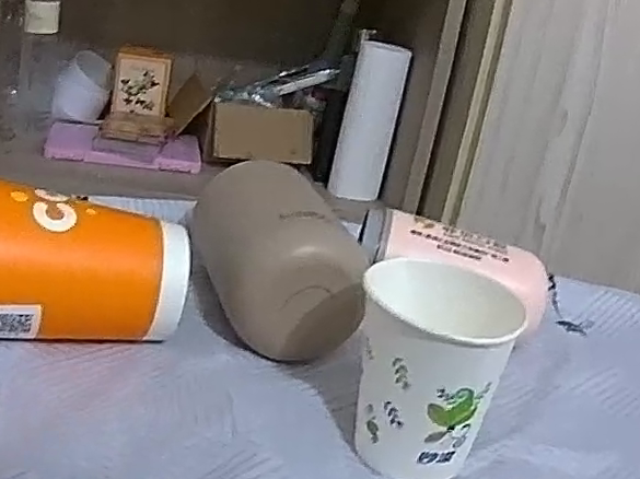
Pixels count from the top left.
Input: If the gripper drifted off the taupe bottle seen at [280, 259] and ended up over the pink bottle seen at [390, 234], which way did it drift, left or right?
Output: right
Input: If the taupe bottle seen at [280, 259]'s image x-coordinate (increasing rightward) were mistakenly reported using the orange paper cup seen at [1, 259]'s, would the value be too small or too large?
Output: too small
Input: After a left-right flip of the image, is the pink bottle seen at [390, 234] to the right or left of the orange paper cup seen at [1, 259]?
Output: left
